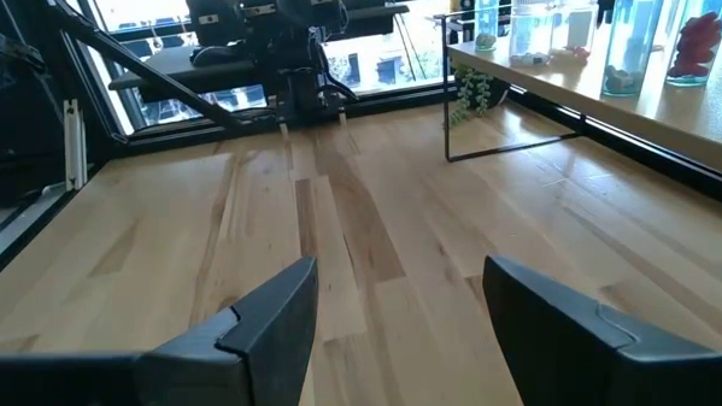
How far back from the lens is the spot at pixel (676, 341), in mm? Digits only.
60
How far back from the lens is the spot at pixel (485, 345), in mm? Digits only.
268
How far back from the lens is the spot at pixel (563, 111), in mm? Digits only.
589
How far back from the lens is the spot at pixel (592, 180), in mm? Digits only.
439
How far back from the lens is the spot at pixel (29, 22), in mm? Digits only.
567
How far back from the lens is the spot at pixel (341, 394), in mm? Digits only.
249
